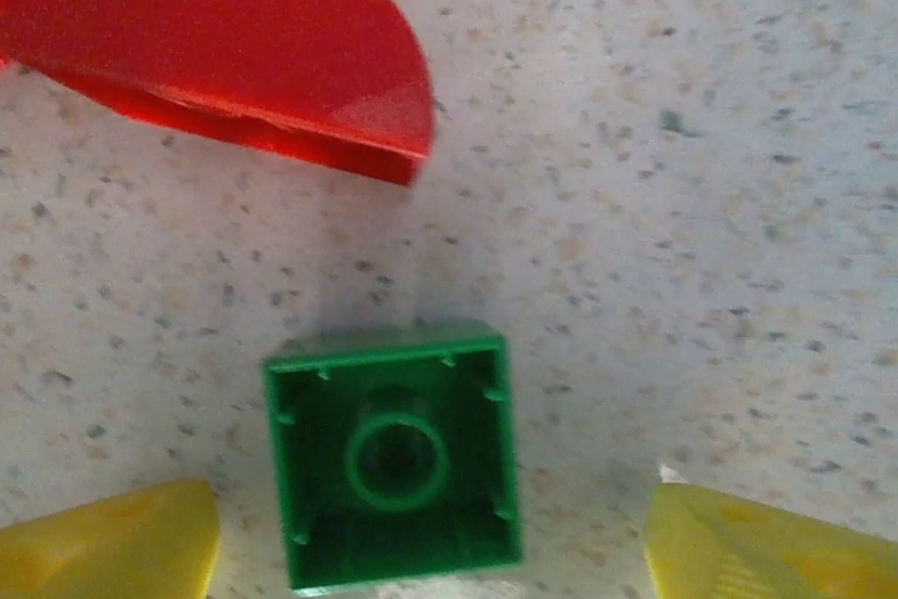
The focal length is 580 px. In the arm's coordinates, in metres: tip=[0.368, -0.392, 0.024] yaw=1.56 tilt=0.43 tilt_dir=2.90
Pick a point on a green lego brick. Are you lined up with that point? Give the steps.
Green lego brick: at (394, 440)
Where the gripper would land: (430, 512)
Error right in the image ≈ -0.005 m
Error up in the image ≈ 0.012 m
Image right, in the arm's axes = (cos(yaw), sin(yaw)) = (cos(1.56), sin(1.56)) = (0.011, 1.000)
Image up, in the arm's axes = (-sin(yaw), cos(yaw)) = (-1.000, 0.011)
Move = error right × image right + error up × image up = -0.005 × (0.011, 1.000) + 0.012 × (-1.000, 0.011) = (-0.012, -0.005) m
New position = tip + move = (0.368, -0.392) + (-0.012, -0.005) = (0.356, -0.397) m
Length of the move = √((-0.012)² + (-0.005)²) = 0.013 m
Lined up (within 0.02 m)? 0.013 < 0.02, so yes
